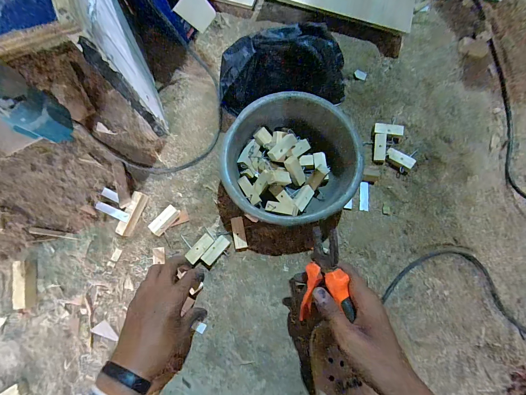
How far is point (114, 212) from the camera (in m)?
0.449
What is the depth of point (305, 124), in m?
0.387
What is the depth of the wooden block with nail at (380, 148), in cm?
48.9
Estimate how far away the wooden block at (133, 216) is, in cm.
44.5
